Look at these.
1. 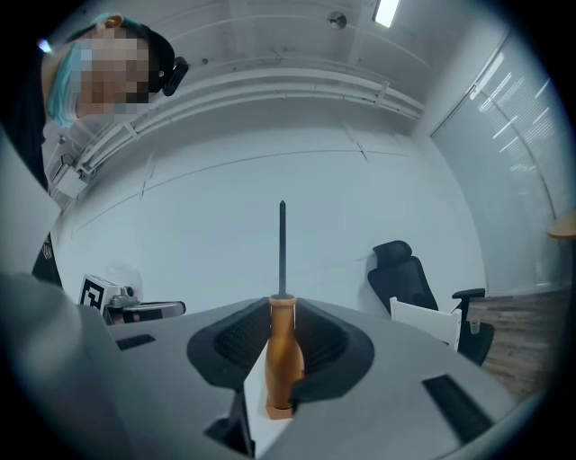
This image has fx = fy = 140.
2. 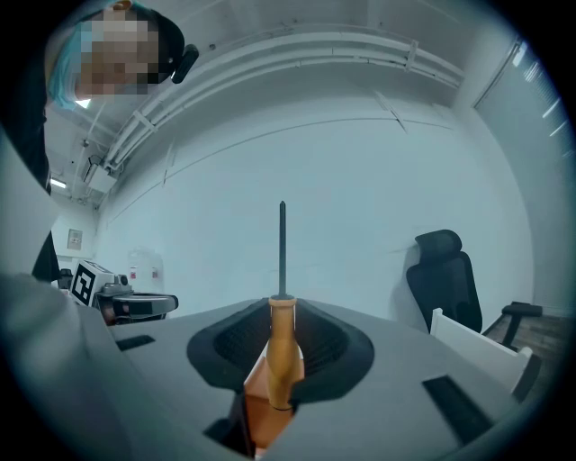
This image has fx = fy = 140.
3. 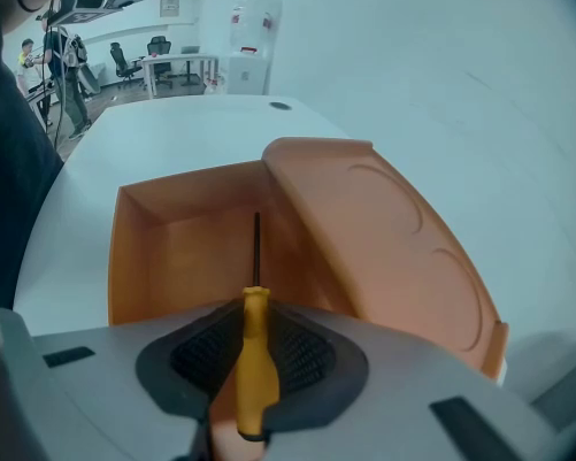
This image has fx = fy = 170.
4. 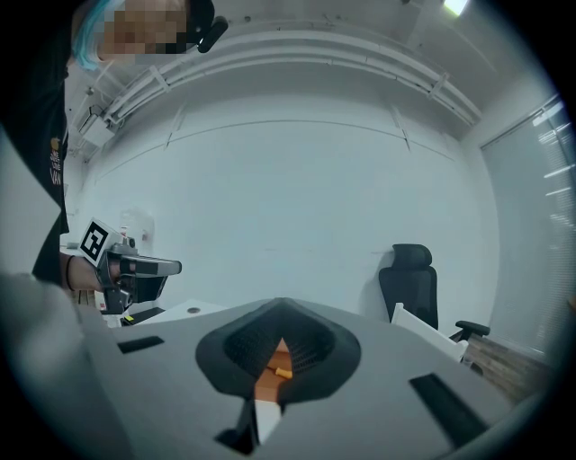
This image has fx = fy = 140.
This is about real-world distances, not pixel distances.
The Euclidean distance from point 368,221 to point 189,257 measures 138.0 centimeters.
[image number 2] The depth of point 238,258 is 87.0 centimeters.
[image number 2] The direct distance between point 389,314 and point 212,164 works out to 174.5 centimeters.
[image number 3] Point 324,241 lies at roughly 11.0 centimeters from the camera.
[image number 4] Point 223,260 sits 91.4 centimeters from the camera.
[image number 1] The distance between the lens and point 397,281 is 77.0 centimeters.
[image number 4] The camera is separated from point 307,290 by 85.1 centimeters.
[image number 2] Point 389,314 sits 60.7 centimeters from the camera.
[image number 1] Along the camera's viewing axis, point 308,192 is 110.0 centimeters out.
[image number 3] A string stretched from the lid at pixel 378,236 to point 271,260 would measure 9.3 centimeters.
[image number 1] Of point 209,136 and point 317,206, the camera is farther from point 209,136.
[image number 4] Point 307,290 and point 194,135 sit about 173.1 centimeters from each other.
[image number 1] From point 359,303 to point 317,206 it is 81.0 centimeters.
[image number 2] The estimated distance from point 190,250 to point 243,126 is 124.1 centimeters.
